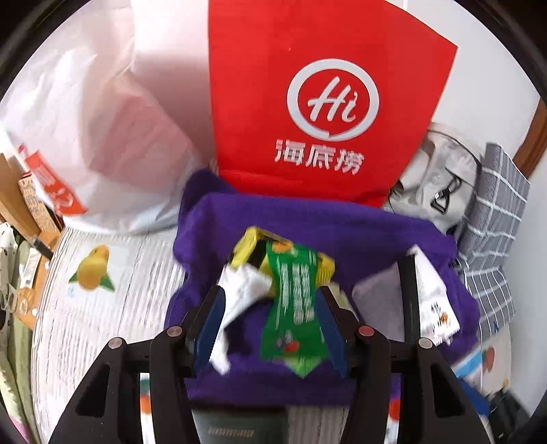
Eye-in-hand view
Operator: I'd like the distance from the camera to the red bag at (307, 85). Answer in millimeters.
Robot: 143 mm
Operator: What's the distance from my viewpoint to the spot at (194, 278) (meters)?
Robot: 0.176 m
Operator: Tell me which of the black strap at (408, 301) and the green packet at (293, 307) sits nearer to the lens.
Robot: The green packet
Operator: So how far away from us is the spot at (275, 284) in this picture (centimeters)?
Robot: 17.3 cm
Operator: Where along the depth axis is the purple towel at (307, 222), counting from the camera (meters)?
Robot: 0.251 m
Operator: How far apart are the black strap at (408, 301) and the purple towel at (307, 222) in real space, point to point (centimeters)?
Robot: 15.8 cm
